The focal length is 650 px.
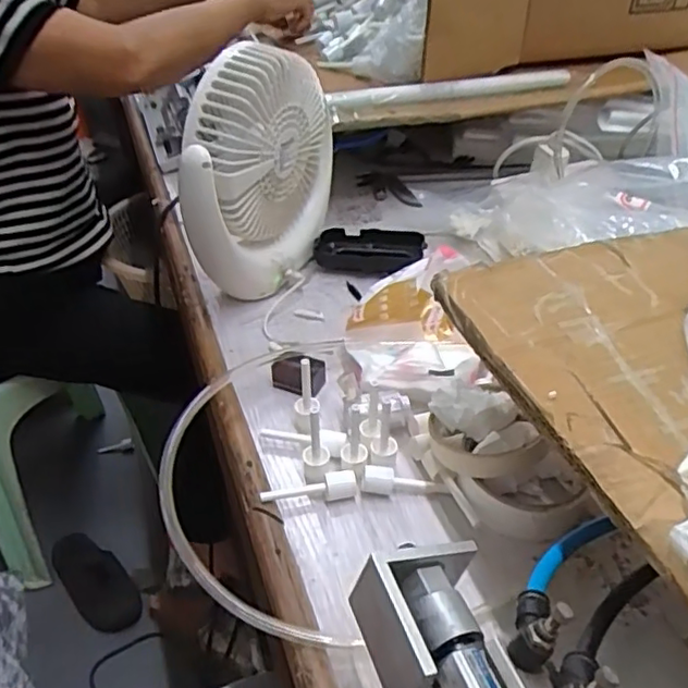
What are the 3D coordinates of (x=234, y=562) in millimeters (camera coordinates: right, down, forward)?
(-189, 376, 1115)

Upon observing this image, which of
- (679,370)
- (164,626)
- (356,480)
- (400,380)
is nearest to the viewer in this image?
(679,370)

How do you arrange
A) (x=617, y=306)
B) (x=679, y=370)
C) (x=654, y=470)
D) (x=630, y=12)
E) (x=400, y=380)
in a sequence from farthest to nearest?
(x=630, y=12) → (x=400, y=380) → (x=617, y=306) → (x=679, y=370) → (x=654, y=470)

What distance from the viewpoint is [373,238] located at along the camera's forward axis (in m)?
0.678

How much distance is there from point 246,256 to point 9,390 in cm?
57.8

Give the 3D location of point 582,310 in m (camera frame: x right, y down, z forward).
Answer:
(0.139, -0.019, 0.376)

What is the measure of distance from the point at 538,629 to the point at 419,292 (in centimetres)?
33.5

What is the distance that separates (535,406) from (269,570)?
194 mm

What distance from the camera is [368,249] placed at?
2.219ft

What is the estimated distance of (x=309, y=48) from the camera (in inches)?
33.18

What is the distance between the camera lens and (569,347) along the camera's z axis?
1.163 ft

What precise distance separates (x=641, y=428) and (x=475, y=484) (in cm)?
14.4

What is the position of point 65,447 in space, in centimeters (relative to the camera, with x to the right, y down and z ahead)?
(-64.7, 24.2, 150.6)

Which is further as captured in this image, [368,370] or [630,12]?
[630,12]

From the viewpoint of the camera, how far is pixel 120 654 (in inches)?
42.31

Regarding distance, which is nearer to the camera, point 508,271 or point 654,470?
point 654,470

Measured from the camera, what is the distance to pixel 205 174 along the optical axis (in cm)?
51.6

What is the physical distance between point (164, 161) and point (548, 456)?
0.650 m

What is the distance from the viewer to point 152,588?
1.127 meters

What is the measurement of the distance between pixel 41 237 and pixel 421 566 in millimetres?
768

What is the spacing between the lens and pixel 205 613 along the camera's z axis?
1.070 metres

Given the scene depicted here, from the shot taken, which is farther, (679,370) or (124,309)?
(124,309)

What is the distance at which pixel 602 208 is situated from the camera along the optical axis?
60.5 cm
